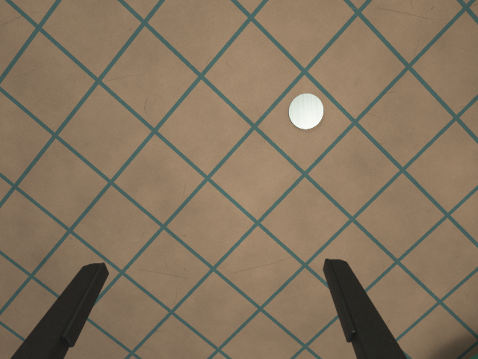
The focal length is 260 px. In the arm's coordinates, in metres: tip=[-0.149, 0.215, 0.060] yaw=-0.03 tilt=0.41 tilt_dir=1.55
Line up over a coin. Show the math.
Coin: at (305, 111)
Spot straight below the gripper: (226, 204)
Error right in the picture ≈ 0.056 m
Error up in the picture ≈ 0.066 m
Picture right, in the arm's axes = (cos(yaw), sin(yaw)) = (cos(-0.03), sin(-0.03)) = (1.000, -0.030)
Picture up, in the arm's axes = (-sin(yaw), cos(yaw)) = (0.030, 1.000)
Move = error right × picture right + error up × picture up = 0.056 × (1.000, -0.030) + 0.066 × (0.030, 1.000) = (0.058, 0.064) m
New position = tip + move = (-0.149, 0.215) + (0.058, 0.064) = (-0.091, 0.279) m
Distance to move = √(0.058² + 0.064²) = 0.086 m
Already lined up (within 0.02 m)? 0.086 ≥ 0.02, so no
